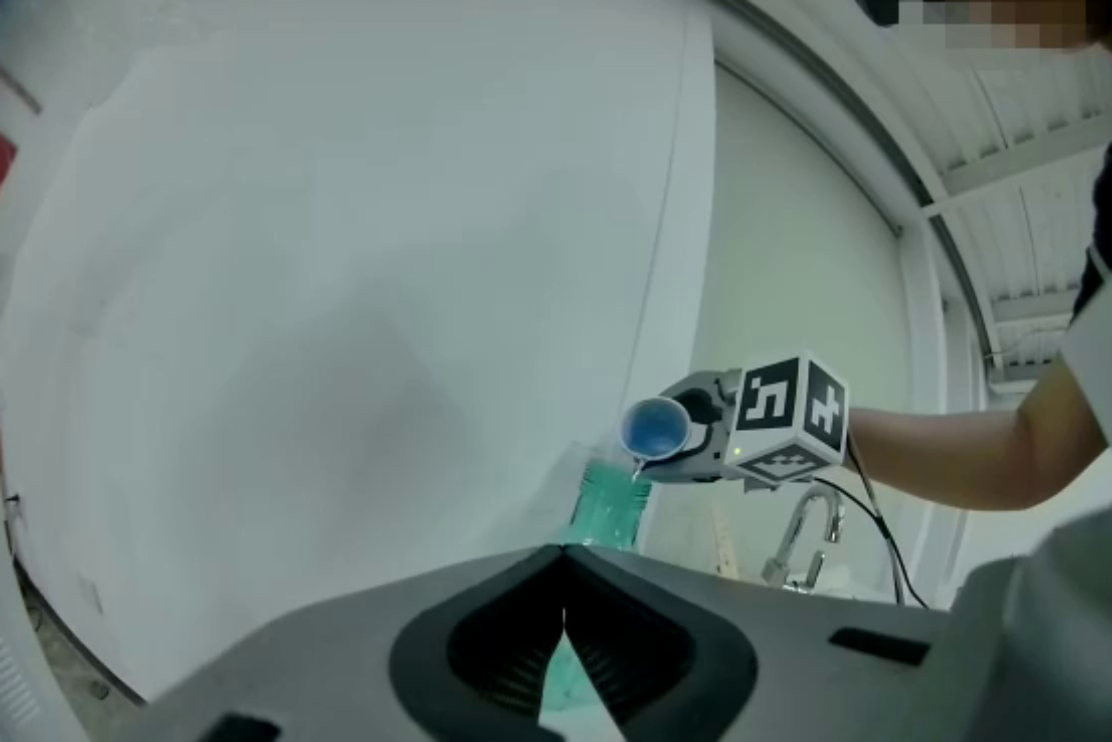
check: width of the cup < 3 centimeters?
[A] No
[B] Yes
A

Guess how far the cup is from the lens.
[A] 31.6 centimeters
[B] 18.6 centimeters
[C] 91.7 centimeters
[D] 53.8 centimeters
A

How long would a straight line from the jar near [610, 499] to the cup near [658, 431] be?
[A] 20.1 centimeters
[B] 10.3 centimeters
B

